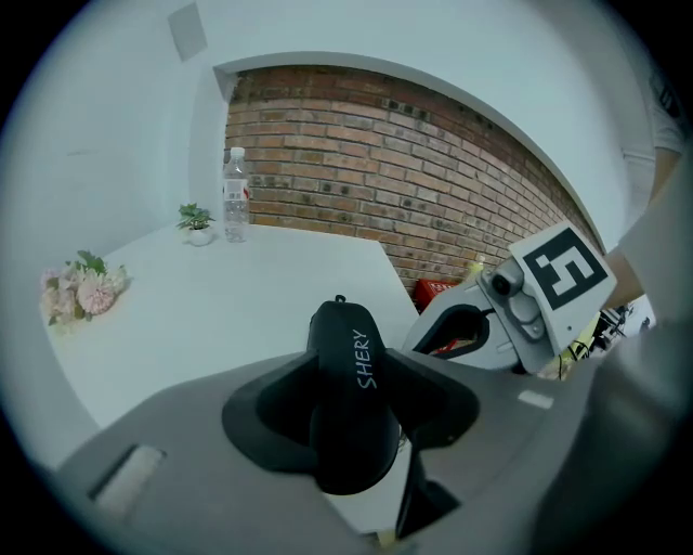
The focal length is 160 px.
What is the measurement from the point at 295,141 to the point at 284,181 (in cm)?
17.4

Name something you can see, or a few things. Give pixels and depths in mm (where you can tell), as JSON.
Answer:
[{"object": "small potted plant", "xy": [196, 221]}, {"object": "case", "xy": [349, 417], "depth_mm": 76}, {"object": "water bottle", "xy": [236, 194]}]

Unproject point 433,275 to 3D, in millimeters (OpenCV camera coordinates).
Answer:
(485, 6, 871)

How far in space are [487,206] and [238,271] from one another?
108.9cm

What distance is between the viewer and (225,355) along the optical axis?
13.3 centimetres

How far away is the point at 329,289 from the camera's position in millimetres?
266

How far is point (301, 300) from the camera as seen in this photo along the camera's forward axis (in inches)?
9.08

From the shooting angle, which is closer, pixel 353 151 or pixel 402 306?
pixel 402 306

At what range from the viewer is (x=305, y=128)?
1.695 ft

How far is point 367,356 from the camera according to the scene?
0.371ft

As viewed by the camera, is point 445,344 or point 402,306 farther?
point 402,306

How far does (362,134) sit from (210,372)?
80.6cm

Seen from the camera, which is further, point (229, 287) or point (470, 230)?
point (470, 230)

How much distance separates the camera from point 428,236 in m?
0.761

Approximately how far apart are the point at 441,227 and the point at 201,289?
0.909 metres

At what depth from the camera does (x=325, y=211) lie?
690 mm

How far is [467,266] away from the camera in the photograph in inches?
33.39

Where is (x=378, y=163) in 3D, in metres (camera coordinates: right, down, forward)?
(0.124, -0.466, 0.599)
